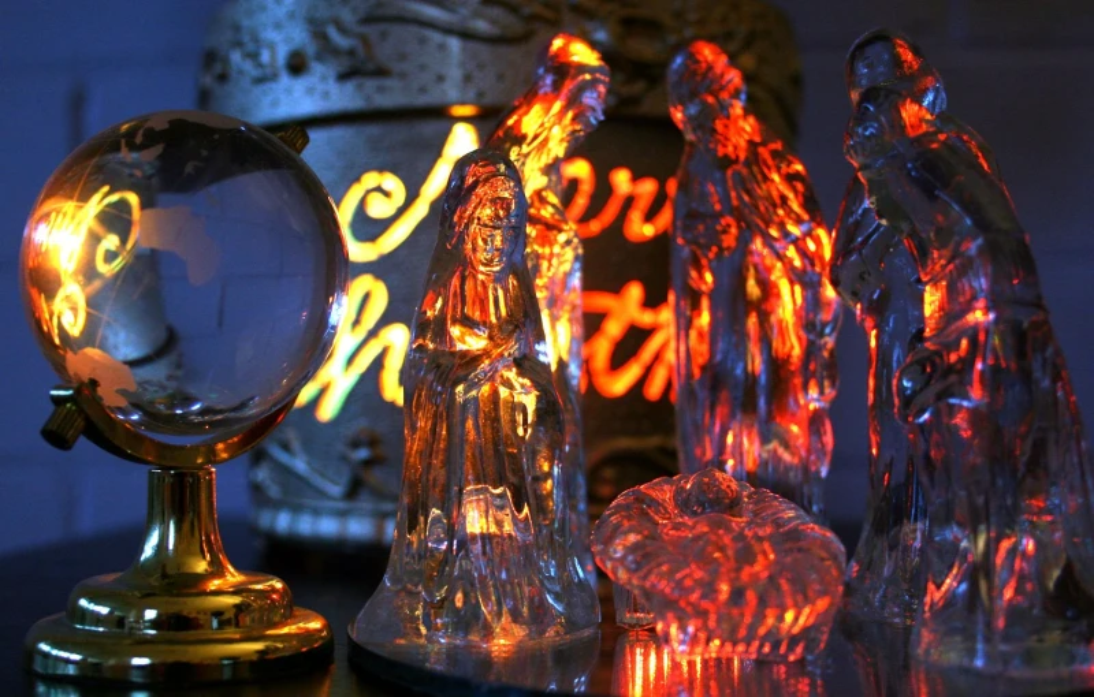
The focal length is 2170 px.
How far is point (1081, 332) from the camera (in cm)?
57.3
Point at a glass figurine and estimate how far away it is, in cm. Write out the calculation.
Pixel: (554, 235)
Edge pixels: (554, 38), (587, 571)
Size in pixels = sqrt((587 - 554)**2 + (571 - 38)**2) = 534 px
Real size ~ 10.3 cm
Distance = focal length * real size / size in pixels = 2170 * 10.3 / 534 = 41.9 cm
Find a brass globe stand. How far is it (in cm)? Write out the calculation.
Pixel: (174, 578)
Edge pixels: (84, 387), (220, 679)
Size in pixels = sqrt((220 - 84)**2 + (679 - 387)**2) = 322 px
Real size ~ 5.3 cm
Distance = focal length * real size / size in pixels = 2170 * 5.3 / 322 = 35.7 cm
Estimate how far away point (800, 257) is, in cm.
42.5
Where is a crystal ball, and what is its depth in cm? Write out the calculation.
Pixel: (186, 272)
Edge pixels: (96, 135), (276, 409)
Size in pixels = sqrt((276 - 96)**2 + (409 - 135)**2) = 328 px
Real size ~ 5.4 cm
Distance = focal length * real size / size in pixels = 2170 * 5.4 / 328 = 35.7 cm
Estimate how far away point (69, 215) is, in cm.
35.7
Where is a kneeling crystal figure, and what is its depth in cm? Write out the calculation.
Pixel: (482, 446)
Edge pixels: (477, 643), (482, 151)
Size in pixels = sqrt((482 - 477)**2 + (643 - 151)**2) = 492 px
Real size ~ 8.3 cm
Distance = focal length * real size / size in pixels = 2170 * 8.3 / 492 = 36.6 cm
